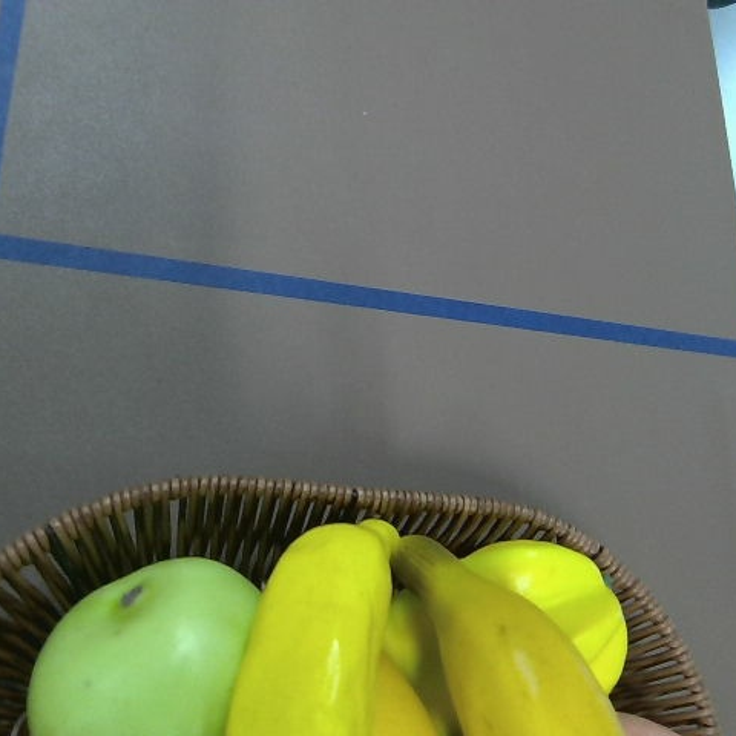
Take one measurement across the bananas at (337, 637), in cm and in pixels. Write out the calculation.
Physical size ≈ 3.4 cm
Endpoints: (253, 623), (383, 645)
Apparent size = √((383 - 253)² + (645 - 623)²) = 132 px
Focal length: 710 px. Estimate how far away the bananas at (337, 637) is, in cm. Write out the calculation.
Distance = focal length × physical size / apparent size = 710 × 3.4 / 132 = 18.3 cm
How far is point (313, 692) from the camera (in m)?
0.16
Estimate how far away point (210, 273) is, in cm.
30.1
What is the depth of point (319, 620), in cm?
17.5
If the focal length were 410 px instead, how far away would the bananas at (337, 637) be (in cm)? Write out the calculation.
Distance = focal length × physical size / apparent size = 410 × 3.4 / 132 = 10.6 cm
